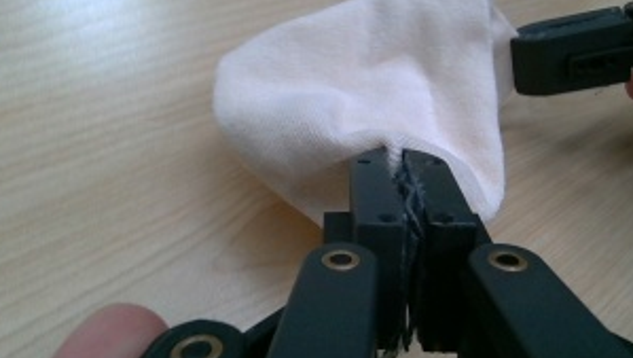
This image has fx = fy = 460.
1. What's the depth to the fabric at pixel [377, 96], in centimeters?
Roughly 11.7 centimeters from the viewpoint.
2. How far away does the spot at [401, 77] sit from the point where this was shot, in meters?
It's roughly 0.122 meters from the lens.
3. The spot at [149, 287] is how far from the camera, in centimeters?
Somewhere near 12.9 centimeters.
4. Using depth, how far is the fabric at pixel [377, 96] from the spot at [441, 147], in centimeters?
The distance is about 2.1 centimeters.
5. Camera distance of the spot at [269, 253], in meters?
The spot at [269, 253] sits about 0.141 meters away.
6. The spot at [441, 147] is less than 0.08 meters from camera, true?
No.
